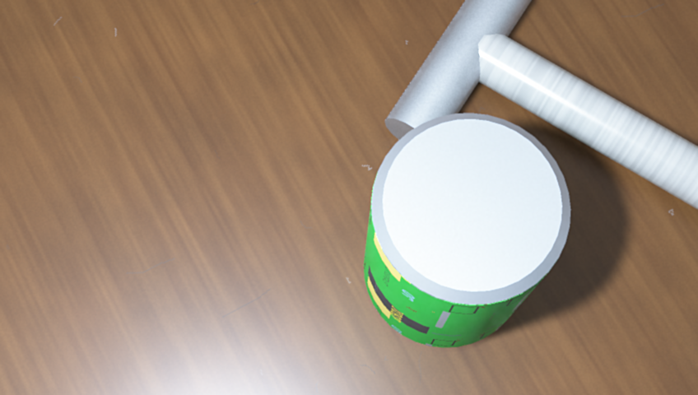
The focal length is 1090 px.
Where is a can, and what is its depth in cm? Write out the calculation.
Location: (462, 228)
Opposite edges: (369, 219), (564, 243)
Apparent span = √((564 - 369)² + (243 - 219)²) = 196 px
True span ≈ 7.2 cm
Depth = focal length · true span / apparent span = 1090 · 7.2 / 196 = 40.0 cm
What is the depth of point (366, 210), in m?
0.512
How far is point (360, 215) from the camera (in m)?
0.511
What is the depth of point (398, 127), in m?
0.508
